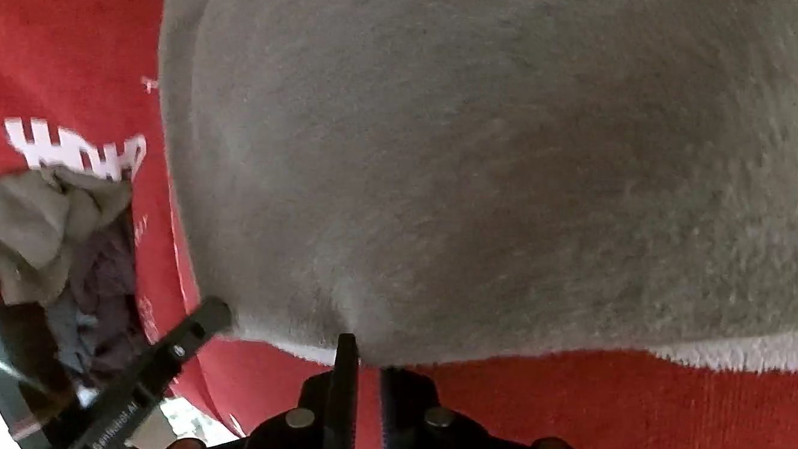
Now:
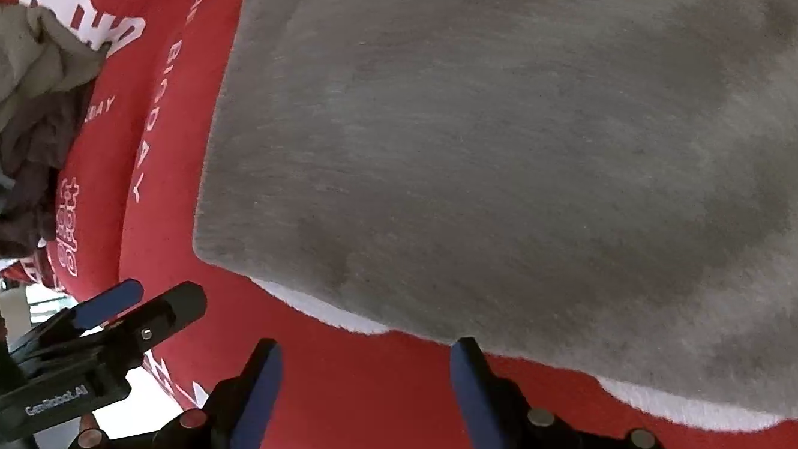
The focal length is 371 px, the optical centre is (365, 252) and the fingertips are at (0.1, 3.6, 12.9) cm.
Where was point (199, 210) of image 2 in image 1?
[198, 287]
